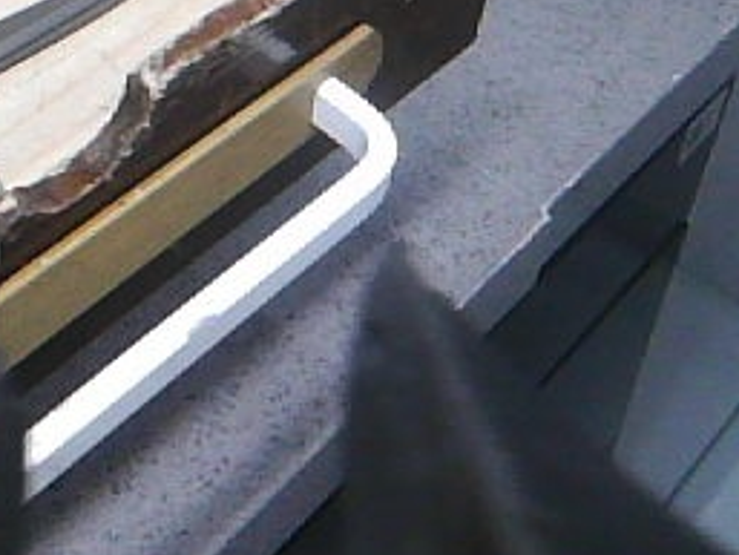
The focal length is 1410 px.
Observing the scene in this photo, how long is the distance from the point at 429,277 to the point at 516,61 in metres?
0.117

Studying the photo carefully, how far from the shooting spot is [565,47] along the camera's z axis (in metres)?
0.580

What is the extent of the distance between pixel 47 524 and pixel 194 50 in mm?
191

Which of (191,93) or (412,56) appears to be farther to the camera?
(412,56)

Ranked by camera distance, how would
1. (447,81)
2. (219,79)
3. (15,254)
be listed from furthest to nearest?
1. (447,81)
2. (219,79)
3. (15,254)

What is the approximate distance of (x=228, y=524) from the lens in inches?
17.38

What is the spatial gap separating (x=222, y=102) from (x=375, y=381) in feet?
0.706

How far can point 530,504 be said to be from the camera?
90mm

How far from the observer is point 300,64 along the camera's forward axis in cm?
33.9

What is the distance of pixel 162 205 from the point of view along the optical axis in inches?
12.62

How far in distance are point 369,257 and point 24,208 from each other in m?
0.229

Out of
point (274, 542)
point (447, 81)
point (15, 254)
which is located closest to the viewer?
point (15, 254)

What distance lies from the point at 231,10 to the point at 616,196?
1.093 ft

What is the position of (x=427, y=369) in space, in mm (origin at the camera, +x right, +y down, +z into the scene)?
(4, 7, 107)

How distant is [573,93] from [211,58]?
11.13 inches

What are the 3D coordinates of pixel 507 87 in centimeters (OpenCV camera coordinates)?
(5.5, -7.5, 56.4)

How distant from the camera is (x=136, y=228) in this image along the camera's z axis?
1.041ft

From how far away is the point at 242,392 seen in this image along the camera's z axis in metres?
0.468

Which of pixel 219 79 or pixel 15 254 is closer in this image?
pixel 15 254

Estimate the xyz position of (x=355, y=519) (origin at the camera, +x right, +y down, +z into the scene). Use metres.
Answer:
(-0.001, 0.018, 0.114)

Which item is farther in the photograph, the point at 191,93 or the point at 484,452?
the point at 191,93

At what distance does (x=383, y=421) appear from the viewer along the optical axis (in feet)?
0.365

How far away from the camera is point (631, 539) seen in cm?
8.8
